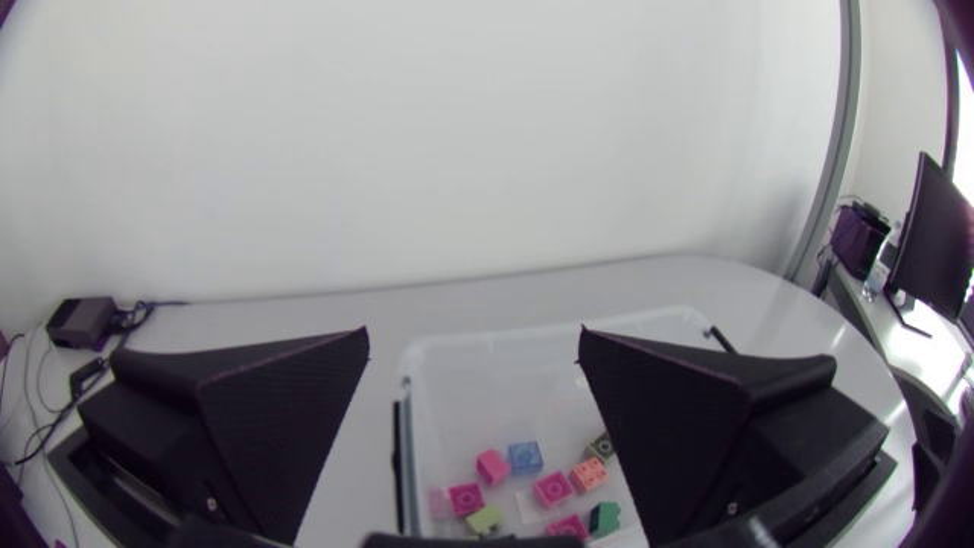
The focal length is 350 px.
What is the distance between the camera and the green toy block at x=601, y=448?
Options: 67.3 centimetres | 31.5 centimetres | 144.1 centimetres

31.5 centimetres

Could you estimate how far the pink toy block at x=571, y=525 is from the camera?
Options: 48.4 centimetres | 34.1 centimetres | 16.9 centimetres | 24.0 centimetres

24.0 centimetres

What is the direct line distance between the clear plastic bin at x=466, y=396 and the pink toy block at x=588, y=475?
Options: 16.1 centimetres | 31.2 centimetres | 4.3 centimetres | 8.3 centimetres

16.1 centimetres

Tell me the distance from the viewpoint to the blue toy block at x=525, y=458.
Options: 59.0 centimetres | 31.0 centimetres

31.0 centimetres

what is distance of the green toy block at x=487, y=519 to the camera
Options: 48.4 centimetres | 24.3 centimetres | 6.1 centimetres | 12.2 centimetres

24.3 centimetres

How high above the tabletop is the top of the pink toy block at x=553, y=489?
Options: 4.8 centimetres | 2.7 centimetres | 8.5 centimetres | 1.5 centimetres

2.7 centimetres

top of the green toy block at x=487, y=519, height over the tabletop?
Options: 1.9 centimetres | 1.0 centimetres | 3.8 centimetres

3.8 centimetres

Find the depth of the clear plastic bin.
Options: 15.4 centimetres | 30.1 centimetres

30.1 centimetres

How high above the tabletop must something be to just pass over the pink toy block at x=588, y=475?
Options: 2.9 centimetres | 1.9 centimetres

2.9 centimetres

